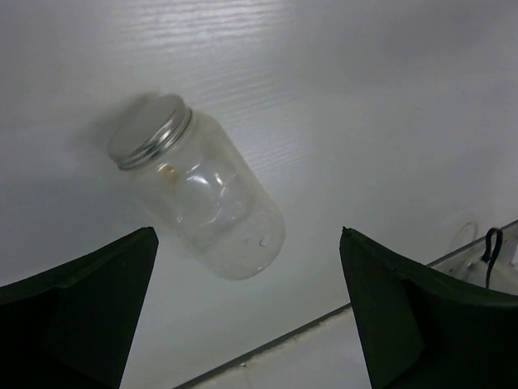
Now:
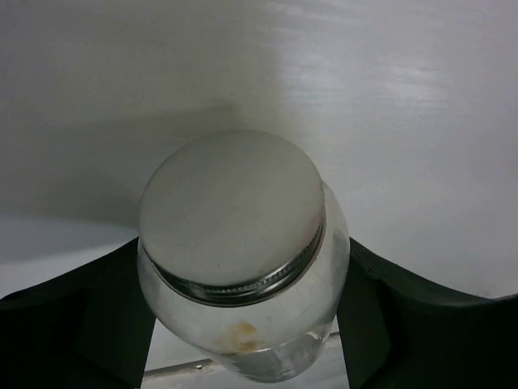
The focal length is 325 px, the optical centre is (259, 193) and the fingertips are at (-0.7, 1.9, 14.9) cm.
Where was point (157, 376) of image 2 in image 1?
[209, 380]
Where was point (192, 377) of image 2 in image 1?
[240, 374]
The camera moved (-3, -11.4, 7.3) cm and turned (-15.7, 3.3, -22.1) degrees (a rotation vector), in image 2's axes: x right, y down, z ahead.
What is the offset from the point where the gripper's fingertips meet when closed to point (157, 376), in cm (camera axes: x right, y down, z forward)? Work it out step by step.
Match in image 1: (209, 380)
Lens distortion: small
With the camera's turn undone = (209, 380) rotated by (15.7, -3.3, 22.1) degrees = (151, 247)
Parallax in y = 247 - 376 = -129 px
Pixels from centre = 247 - 193 = 54 px
Depth = (focal length · move down - pixels from centre · move ahead) / parallax = (325 · (-11.4) - 54 · 7.3) / (-129) = (-3705 - 394.2) / (-129) = -4099.2 / (-129) = 31.8 cm
Right of the camera ≈ -10.1 cm
Down from the camera ≈ 18.2 cm
Offset = (right, down, depth) - fingertips = (-10.1, 18.2, 31.8) - (-0.7, 1.9, 14.9) = (-9.4, 16.3, 16.9) cm
Would closing now pinch that exact spot? no
